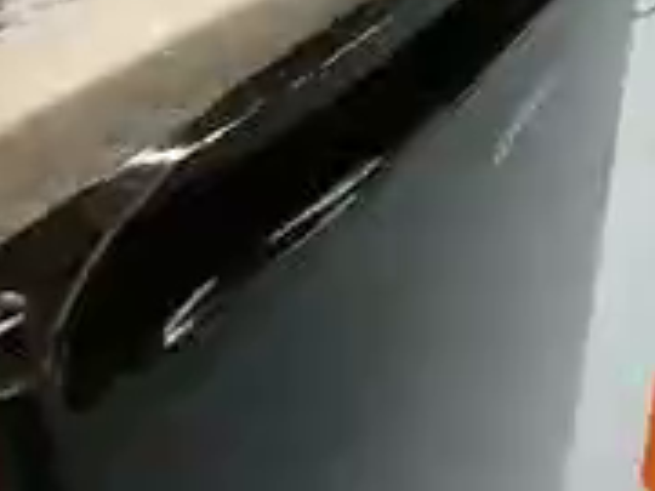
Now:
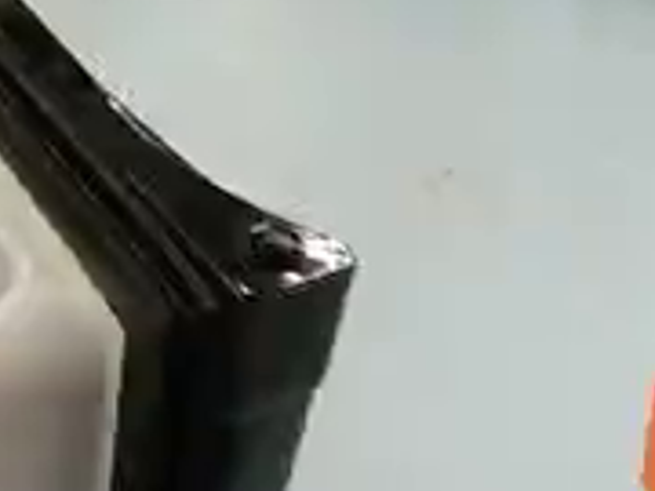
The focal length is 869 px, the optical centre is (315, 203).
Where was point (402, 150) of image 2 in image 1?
out of view
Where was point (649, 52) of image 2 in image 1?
out of view
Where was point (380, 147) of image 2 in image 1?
out of view
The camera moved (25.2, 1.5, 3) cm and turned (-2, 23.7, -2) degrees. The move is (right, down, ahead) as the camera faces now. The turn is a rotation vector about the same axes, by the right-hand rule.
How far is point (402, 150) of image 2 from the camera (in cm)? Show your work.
Match in image 1: out of view, so can't triangulate
Depth by eye ≈ 197.8 cm
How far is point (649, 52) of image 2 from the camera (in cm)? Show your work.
Match in image 1: out of view, so can't triangulate
Depth by eye ≈ 286.9 cm
